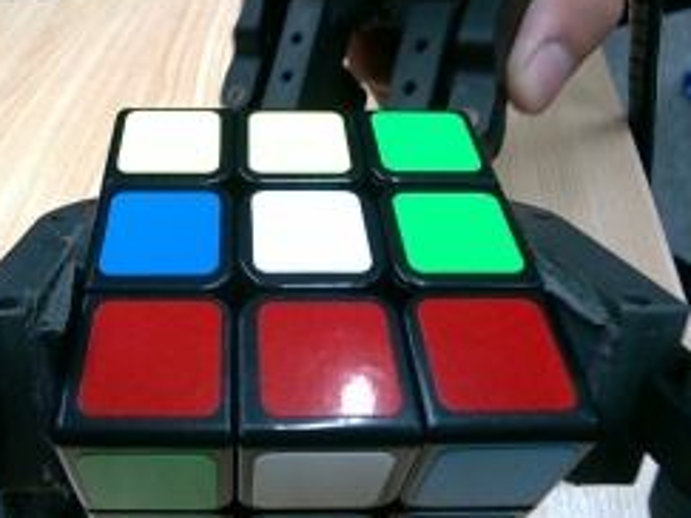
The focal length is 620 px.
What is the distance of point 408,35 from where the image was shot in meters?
0.152

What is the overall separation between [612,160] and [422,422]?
0.255 meters

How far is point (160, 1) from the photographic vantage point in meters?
0.433

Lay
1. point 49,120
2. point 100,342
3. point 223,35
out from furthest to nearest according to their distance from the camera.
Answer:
point 223,35 > point 49,120 > point 100,342

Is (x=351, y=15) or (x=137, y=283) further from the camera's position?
(x=351, y=15)

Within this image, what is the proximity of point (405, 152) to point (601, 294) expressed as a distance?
0.115 feet

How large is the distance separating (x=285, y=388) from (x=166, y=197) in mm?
34

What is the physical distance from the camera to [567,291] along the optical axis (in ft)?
0.289

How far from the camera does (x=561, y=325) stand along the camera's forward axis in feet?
0.277

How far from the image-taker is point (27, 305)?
6.9 cm

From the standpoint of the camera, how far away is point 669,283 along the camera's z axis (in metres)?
0.250

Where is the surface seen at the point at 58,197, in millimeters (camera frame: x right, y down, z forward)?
(-150, -32, 304)

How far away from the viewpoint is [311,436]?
0.070 metres

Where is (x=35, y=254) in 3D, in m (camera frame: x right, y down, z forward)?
(-0.044, -0.001, 0.081)

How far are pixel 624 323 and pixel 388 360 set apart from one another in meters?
0.029

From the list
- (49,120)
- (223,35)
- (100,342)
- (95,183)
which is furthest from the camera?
(223,35)

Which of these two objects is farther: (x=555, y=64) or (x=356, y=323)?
(x=555, y=64)

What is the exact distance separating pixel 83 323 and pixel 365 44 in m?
0.140

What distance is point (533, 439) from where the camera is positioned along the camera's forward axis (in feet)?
0.245

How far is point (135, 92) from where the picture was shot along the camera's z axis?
1.185ft

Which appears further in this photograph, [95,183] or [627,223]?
[95,183]

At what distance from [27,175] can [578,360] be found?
0.316 m

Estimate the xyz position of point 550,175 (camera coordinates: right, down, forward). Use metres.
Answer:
(0.090, -0.038, 0.292)
